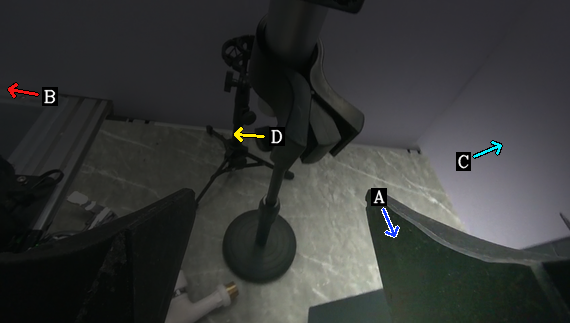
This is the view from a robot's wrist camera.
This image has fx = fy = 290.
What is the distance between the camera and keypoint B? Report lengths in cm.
From where the picture was taken, keypoint B is about 52.9cm away.
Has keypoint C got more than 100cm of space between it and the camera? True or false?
false
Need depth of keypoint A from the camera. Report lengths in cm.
Keypoint A is at a depth of 10.9cm.
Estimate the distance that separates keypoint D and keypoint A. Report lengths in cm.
The direct distance between keypoint D and keypoint A works out to 37.6cm.
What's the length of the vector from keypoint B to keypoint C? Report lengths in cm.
Measured in 3D, the distance from keypoint B to keypoint C is 91.0cm.
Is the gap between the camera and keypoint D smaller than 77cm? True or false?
true
